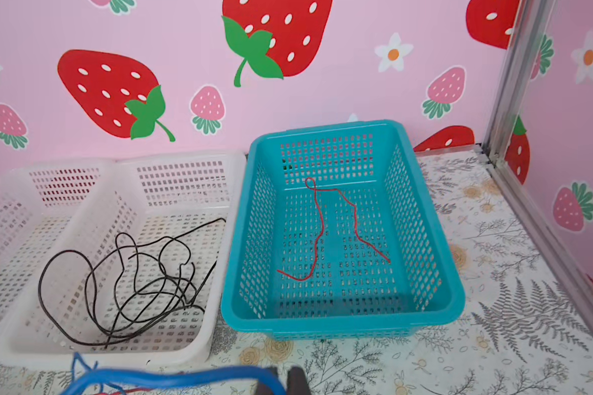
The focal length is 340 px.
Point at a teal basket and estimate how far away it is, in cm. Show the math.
Pixel: (365, 295)
Edge pixels: (234, 233), (440, 226)
Size in the image = sqrt((440 - 234)^2 + (233 - 226)^2) = 206 px
Actual size: about 26.1 cm
Depth = focal length * actual size / size in the image = 340 * 26.1 / 206 = 43.1 cm
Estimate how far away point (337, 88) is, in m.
0.62
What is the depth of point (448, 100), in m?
0.63
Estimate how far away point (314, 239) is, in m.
0.56
